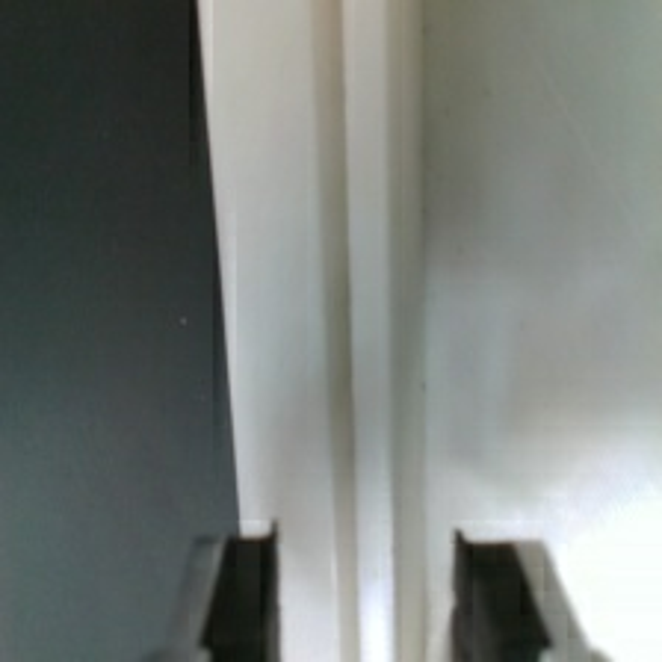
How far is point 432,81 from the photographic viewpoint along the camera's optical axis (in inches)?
3.59

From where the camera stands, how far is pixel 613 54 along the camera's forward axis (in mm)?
80

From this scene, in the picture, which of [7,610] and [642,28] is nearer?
[642,28]

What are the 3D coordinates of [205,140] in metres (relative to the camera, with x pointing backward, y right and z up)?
(-0.118, -0.033, 0.026)

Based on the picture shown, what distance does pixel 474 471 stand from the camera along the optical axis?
10.1 cm

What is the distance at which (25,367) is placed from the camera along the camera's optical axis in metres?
0.159

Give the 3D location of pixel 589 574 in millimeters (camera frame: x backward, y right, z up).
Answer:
(-95, 52, -28)

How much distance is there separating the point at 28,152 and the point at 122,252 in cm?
3.8

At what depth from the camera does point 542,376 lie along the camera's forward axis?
3.64 inches

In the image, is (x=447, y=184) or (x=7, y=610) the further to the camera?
(x=7, y=610)

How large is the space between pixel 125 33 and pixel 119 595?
0.103m

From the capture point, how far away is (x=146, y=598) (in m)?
0.154

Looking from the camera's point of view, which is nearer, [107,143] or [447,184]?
[447,184]

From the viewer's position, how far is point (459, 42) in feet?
0.290

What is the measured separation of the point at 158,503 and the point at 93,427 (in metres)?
0.027

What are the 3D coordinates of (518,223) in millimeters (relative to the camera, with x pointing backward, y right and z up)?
(-90, 35, 11)

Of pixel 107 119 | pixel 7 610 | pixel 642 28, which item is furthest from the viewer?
pixel 7 610

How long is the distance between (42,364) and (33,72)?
0.175 ft

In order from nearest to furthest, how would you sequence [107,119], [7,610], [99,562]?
1. [107,119]
2. [99,562]
3. [7,610]

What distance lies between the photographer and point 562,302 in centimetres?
8.9

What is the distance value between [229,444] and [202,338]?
1.8 cm

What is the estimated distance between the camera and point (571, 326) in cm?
8.9

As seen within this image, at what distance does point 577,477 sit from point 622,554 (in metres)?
0.012
